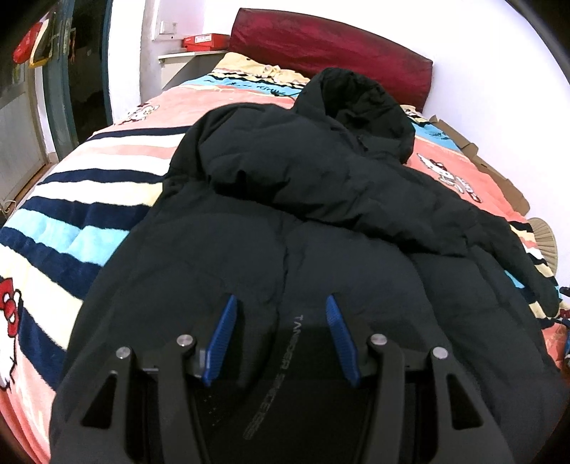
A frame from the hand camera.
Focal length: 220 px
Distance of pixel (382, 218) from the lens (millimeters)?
About 195 mm
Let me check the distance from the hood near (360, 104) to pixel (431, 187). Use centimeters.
About 27.9 cm
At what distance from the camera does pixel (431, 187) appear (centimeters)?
About 35.4 cm
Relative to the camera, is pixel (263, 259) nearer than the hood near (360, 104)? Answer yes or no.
Yes
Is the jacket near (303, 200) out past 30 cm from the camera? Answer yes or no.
No
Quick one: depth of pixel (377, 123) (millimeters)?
About 465 mm
